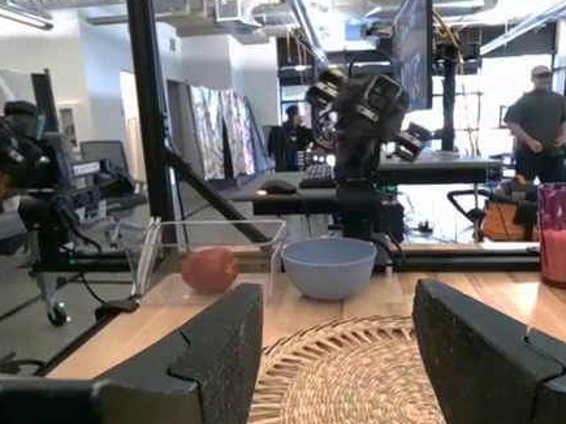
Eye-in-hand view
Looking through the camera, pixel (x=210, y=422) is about 7 cm away.
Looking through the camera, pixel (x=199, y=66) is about 538 cm away.
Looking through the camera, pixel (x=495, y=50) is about 498 cm away.
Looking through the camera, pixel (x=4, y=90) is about 353 cm away.
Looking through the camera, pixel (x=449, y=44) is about 138 cm away.
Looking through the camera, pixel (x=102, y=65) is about 491 cm away.
